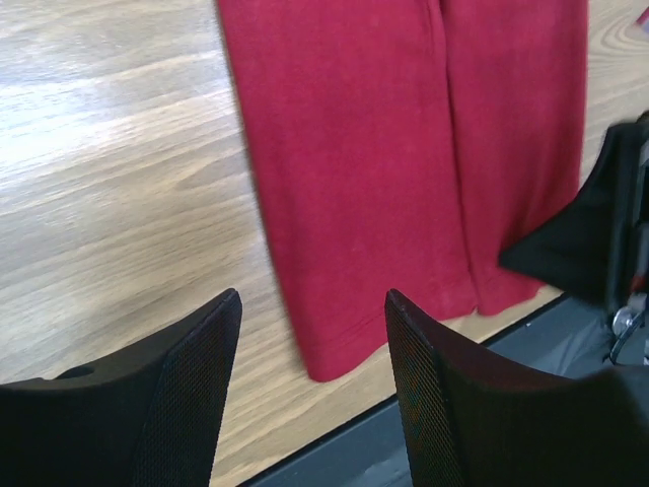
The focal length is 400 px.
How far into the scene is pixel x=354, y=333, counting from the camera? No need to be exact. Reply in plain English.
Somewhere near 25 cm.
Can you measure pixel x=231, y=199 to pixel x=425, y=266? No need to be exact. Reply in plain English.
That's roughly 13 cm.
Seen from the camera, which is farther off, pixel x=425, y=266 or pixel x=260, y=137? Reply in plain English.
Pixel x=425, y=266 is further away.
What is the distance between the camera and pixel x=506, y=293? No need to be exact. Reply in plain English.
Its depth is about 30 cm.
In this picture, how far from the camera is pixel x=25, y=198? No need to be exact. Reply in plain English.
17 cm.
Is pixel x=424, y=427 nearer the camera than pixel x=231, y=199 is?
Yes
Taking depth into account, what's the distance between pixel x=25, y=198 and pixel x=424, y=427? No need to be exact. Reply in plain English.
It's about 18 cm.
